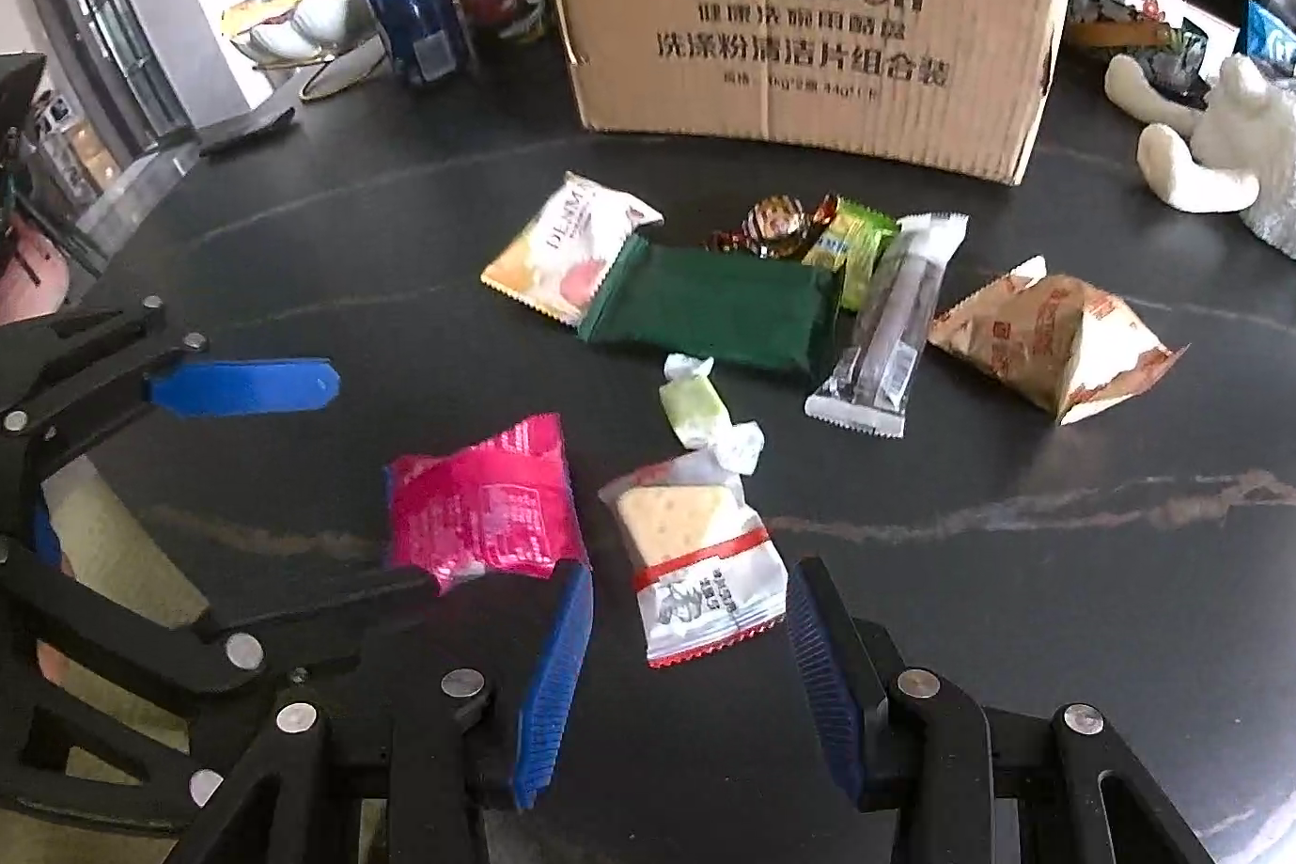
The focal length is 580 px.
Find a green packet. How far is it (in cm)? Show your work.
Position in the image: (745, 310)
Edge pixels: (600, 286), (834, 324)
Size in pixels = sqrt((834 - 600)^2 + (324 - 286)^2) = 237 px
Physical size ≈ 8.9 cm
Depth = focal length * physical size / size in pixels = 580 * 8.9 / 237 = 21.8 cm
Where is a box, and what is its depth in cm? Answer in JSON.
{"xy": [866, 5], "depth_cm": 18.7}
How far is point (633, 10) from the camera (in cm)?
21.7
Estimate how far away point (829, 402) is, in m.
0.182
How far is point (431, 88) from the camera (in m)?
0.376
